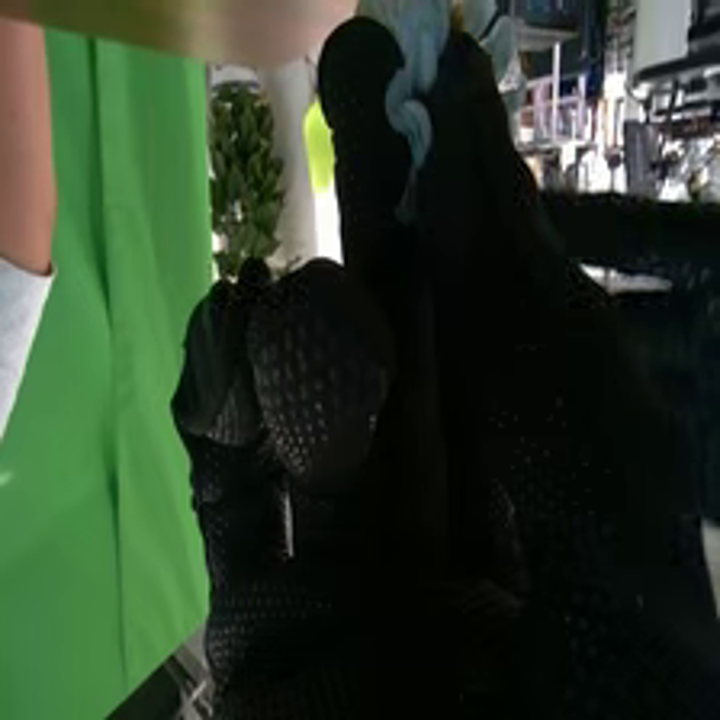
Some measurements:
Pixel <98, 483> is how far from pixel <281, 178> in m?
1.20 m.
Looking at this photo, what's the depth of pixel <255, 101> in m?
1.91 m.
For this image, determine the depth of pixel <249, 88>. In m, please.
1.89 m.
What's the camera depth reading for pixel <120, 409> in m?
1.25 m.
